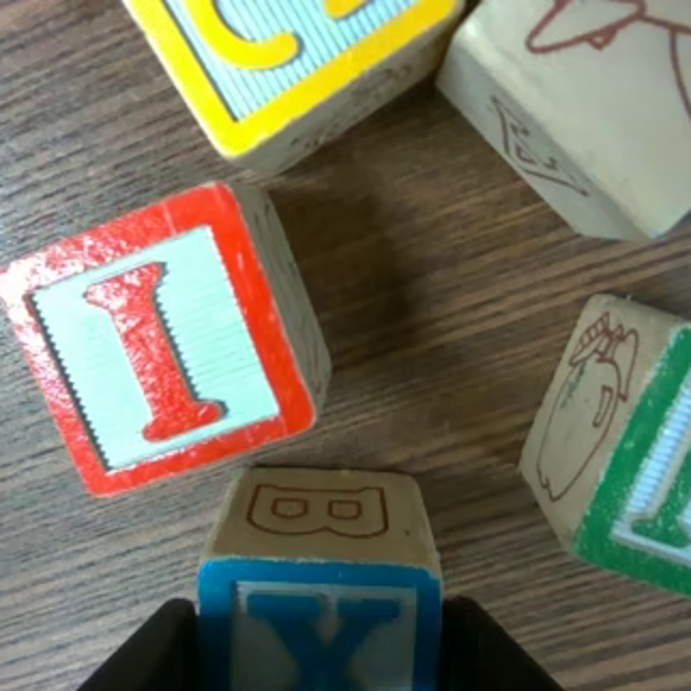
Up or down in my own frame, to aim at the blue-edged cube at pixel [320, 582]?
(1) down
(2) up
2
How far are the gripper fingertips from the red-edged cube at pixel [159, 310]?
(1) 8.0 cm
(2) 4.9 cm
2
